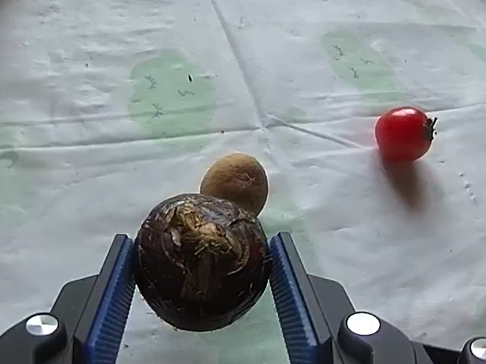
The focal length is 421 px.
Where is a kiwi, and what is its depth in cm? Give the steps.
Location: (238, 181)
Endpoints: (209, 168), (268, 191)
Size in the image = √((268 - 209)² + (191 - 168)²) = 63 px
Real size ≈ 2.4 cm
Depth = focal length × real size / size in the image = 421 × 2.4 / 63 = 16.0 cm
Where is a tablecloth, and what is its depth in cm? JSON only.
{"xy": [71, 69], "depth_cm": 21.9}
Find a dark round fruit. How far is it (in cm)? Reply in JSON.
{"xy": [202, 270], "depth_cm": 10.0}
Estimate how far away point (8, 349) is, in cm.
6.6
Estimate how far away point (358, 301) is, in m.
0.144
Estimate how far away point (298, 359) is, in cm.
7.8
